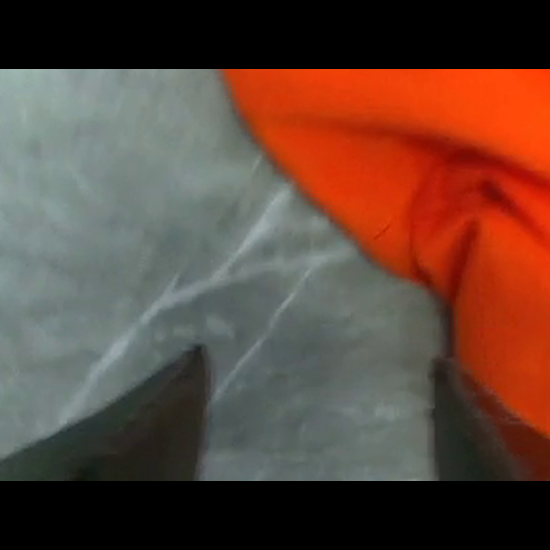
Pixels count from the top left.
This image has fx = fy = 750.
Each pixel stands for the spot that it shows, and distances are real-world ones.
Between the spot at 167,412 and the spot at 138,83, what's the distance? Best guess: 10.4 cm.
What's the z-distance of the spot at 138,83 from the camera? The camera is 19.2 cm from the spot at 138,83.
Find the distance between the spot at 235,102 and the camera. About 19.9 cm.
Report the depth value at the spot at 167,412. About 11.6 cm from the camera.
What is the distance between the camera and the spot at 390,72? Its depth is about 19.2 cm.
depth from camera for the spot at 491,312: About 20.2 cm from the camera.
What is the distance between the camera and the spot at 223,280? Roughly 20.8 cm from the viewpoint.
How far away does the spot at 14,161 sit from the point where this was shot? Close to 18.7 cm.
